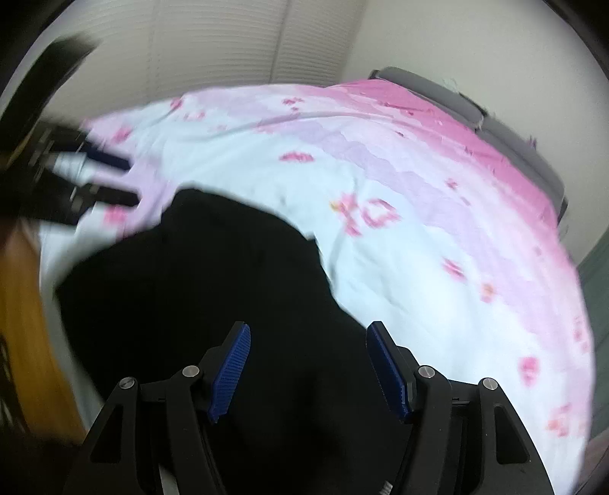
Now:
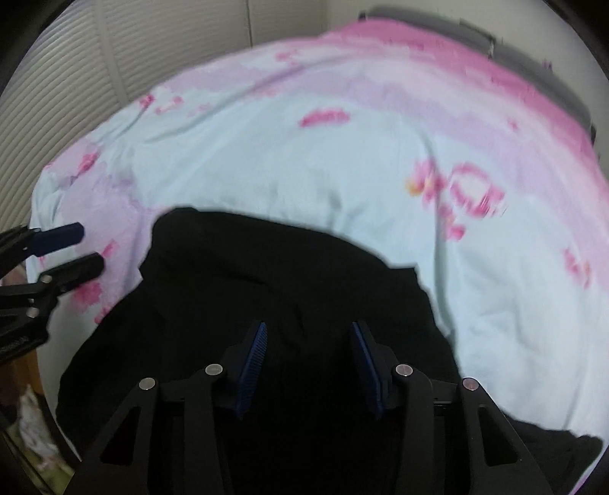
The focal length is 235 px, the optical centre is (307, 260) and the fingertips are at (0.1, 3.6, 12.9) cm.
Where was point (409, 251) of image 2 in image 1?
[319, 235]
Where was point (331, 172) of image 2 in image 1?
[287, 187]
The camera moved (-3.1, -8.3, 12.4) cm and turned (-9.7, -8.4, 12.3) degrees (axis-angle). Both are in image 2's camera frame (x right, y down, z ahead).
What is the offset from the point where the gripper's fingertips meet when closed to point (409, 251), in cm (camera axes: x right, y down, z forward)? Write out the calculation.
Same point in image 1: (319, 235)
Lens distortion: too large to triangulate
Depth ≈ 15.9 cm
Right of the camera ≈ 7.4 cm
Down from the camera ≈ -0.7 cm
From the fingertips = (right, down, depth) − fingertips = (7.4, -0.7, 15.9) − (0.1, 3.6, 12.9) = (7.3, -4.3, 3.0) cm
Between the fingers? no
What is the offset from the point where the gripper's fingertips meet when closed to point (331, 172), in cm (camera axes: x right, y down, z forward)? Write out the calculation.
Same point in image 1: (287, 187)
Lens distortion: too large to triangulate
Depth ≈ 20.0 cm
Right of the camera ≈ 2.2 cm
Down from the camera ≈ -8.0 cm
From the fingertips = (right, down, depth) − fingertips = (2.2, -8.0, 20.0) − (0.1, 3.6, 12.9) = (2.1, -11.6, 7.1) cm
Between the fingers? no
